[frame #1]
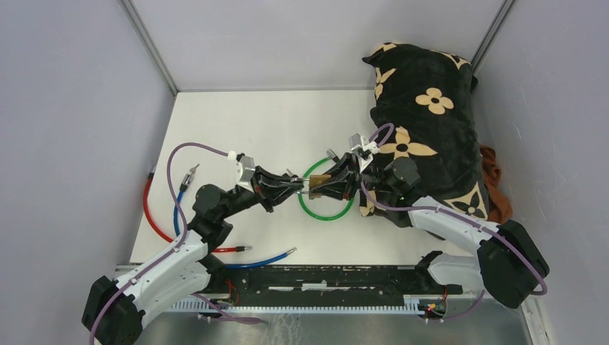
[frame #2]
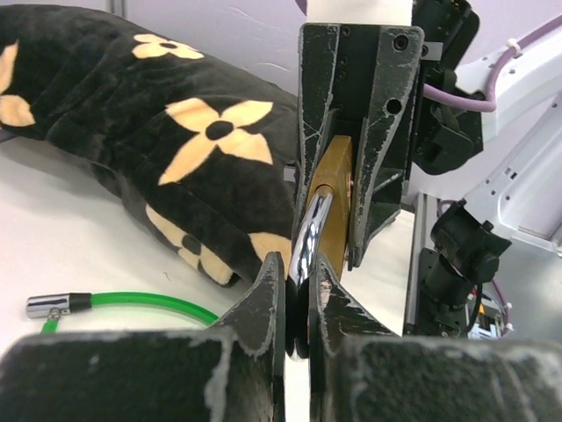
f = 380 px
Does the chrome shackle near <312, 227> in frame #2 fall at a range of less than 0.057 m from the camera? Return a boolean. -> False
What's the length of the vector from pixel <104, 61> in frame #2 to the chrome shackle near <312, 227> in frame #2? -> About 0.495 m.
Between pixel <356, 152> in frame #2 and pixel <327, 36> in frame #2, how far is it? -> About 0.062 m.
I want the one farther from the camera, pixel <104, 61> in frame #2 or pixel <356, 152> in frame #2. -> Pixel <104, 61> in frame #2.
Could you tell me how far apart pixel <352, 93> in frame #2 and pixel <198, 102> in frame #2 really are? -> About 0.311 m.
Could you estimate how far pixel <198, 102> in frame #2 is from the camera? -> About 0.478 m.
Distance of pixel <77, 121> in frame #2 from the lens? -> About 0.483 m.
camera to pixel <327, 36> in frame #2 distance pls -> About 0.194 m.
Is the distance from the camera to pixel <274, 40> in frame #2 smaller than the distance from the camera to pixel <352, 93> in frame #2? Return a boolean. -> False
